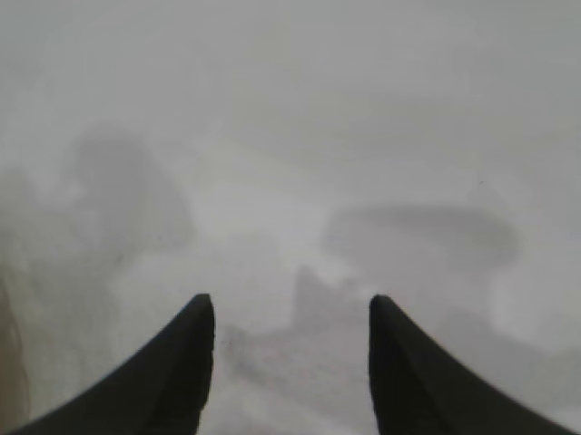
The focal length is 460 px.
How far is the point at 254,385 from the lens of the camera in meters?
0.223

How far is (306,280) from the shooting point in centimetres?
22.6

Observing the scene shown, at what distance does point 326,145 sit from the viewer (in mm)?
235

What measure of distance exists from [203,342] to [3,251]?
22.7 centimetres

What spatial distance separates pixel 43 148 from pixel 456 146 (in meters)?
0.235

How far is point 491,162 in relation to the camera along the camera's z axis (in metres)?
0.212

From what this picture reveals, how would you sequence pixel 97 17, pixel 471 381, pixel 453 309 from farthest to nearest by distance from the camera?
pixel 97 17
pixel 453 309
pixel 471 381

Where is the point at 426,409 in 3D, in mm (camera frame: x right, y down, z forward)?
(22, 34, 79)

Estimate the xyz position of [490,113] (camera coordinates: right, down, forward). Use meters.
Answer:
(0.091, -0.043, 0.216)

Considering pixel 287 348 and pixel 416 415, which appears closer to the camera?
pixel 416 415

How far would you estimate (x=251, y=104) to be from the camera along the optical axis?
9.86 inches

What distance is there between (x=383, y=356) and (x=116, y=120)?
0.224m

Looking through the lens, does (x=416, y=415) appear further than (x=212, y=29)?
No

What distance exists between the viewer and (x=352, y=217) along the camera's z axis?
0.225 meters

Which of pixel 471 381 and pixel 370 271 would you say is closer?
pixel 471 381

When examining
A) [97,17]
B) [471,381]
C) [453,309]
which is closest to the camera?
[471,381]

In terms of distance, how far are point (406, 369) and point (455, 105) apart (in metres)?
0.163

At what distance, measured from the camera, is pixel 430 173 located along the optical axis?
21.9 centimetres

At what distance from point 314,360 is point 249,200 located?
8.5 cm

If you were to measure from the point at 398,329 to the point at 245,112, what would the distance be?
176 mm

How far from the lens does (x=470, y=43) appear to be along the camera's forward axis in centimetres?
22.4

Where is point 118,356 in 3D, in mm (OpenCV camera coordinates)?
(-91, 78, 244)

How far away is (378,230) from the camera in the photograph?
0.221m
